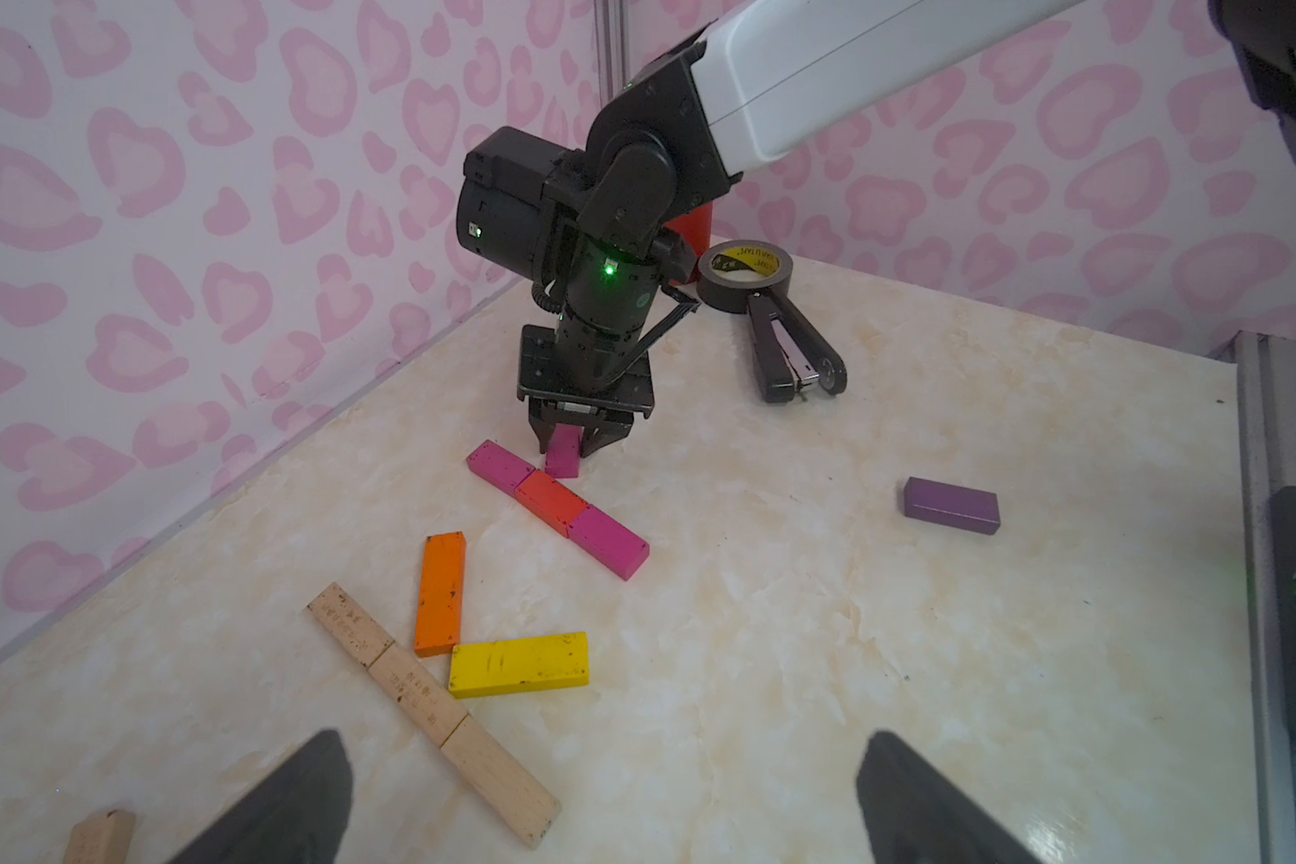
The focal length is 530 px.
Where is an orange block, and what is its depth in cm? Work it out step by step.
Position in the image: (440, 594)
Edge pixels: (436, 655), (445, 534)
Size in pixels = √((445 - 436)² + (655 - 534)²) = 121 px
Physical size ≈ 8.7 cm
Depth = focal length × physical size / size in pixels = 530 × 8.7 / 121 = 38.1 cm
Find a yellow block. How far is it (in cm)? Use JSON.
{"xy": [517, 664], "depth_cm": 34.4}
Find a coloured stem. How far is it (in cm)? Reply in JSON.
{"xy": [551, 502], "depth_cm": 42.8}
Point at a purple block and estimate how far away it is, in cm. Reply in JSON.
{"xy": [951, 506], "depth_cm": 38.9}
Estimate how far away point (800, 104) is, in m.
0.205
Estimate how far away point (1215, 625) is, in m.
0.335
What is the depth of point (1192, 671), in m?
0.319
